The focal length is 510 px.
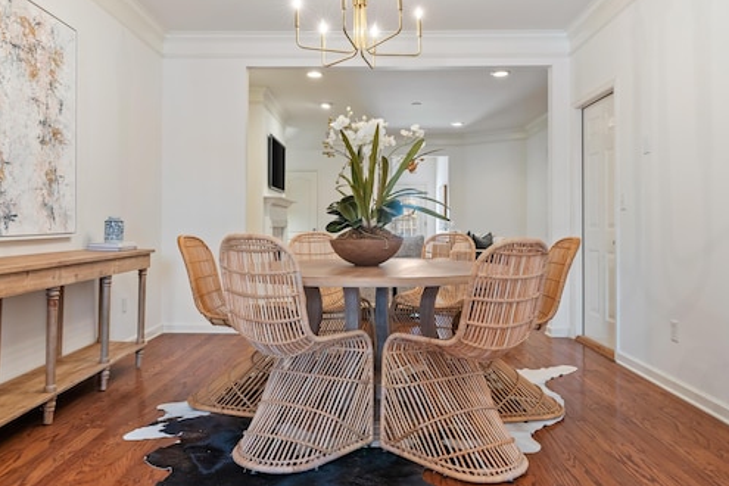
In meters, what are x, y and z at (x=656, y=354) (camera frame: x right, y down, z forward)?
(1.73, 0.66, 3.10)

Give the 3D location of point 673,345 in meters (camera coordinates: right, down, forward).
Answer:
(1.73, 0.57, 2.92)

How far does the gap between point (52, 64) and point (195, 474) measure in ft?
7.61

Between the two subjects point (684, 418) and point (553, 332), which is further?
point (553, 332)

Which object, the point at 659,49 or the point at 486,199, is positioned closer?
the point at 659,49

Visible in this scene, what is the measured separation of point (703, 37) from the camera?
2646mm

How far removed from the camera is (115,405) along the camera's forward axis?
258 cm

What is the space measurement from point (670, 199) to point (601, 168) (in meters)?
1.16

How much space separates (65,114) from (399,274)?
2211 mm

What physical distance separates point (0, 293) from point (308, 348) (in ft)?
3.84

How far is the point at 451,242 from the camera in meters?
3.85

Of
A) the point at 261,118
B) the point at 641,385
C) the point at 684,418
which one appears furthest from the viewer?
the point at 261,118

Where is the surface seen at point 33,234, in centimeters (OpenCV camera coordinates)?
(-171, -4, 260)

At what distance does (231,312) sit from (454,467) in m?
1.00

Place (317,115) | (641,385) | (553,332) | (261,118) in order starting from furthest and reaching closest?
(317,115) > (261,118) > (553,332) > (641,385)

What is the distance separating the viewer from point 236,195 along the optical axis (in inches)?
175

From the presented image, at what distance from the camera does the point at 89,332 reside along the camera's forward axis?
323 centimetres

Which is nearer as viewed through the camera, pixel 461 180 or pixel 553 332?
pixel 553 332

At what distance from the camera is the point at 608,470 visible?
1.91 metres

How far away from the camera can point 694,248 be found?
272cm

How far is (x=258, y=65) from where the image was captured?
4427mm

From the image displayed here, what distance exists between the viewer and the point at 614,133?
3694 millimetres

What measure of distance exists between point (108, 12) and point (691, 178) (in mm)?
3748
